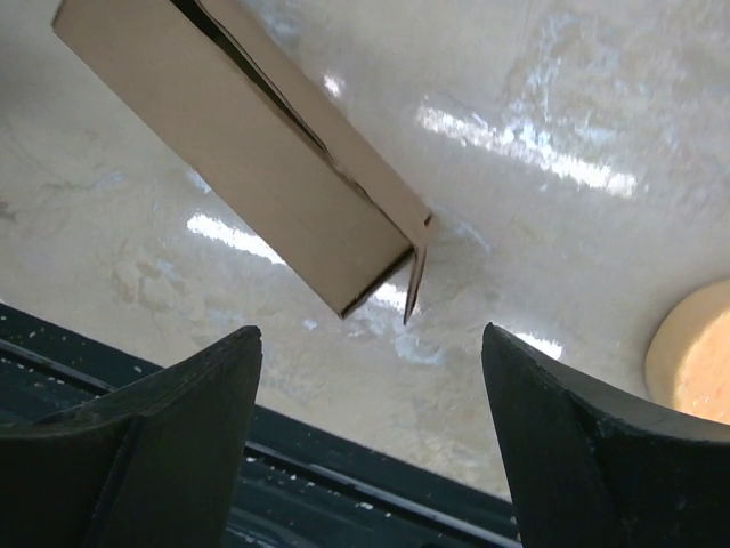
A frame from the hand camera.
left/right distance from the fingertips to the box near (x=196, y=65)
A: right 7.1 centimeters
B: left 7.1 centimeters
B
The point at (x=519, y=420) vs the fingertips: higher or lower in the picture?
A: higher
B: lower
B
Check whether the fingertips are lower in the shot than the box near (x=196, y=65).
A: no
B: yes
B
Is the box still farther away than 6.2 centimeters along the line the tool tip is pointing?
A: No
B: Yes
B
